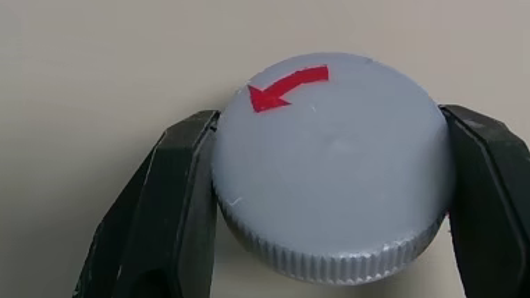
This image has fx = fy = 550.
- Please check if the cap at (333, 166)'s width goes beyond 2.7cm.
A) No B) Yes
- B)
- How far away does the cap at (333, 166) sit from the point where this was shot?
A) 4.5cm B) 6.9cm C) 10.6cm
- C)
